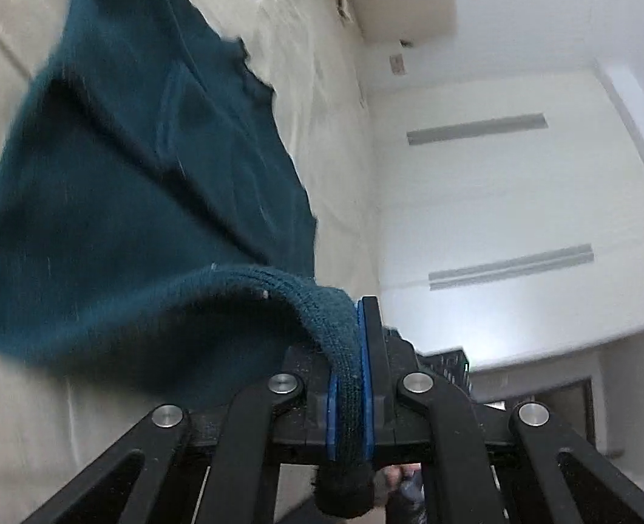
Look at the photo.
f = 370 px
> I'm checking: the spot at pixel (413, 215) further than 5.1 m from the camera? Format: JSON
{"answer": false}
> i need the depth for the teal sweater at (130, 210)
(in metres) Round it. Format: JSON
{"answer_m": 0.2}
